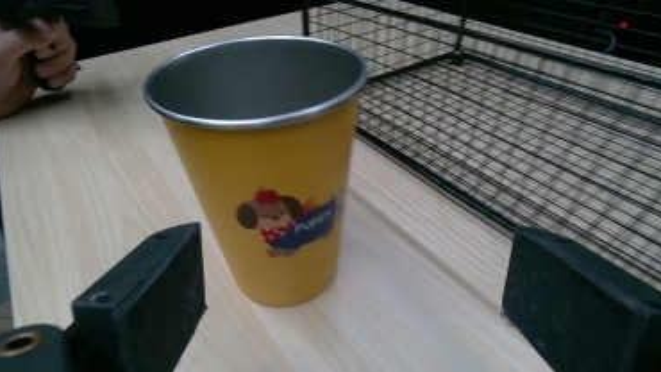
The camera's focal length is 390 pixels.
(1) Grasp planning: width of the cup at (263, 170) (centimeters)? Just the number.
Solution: 6.9
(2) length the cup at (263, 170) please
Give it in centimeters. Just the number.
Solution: 11.1
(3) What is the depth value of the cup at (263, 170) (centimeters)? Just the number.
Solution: 13.7
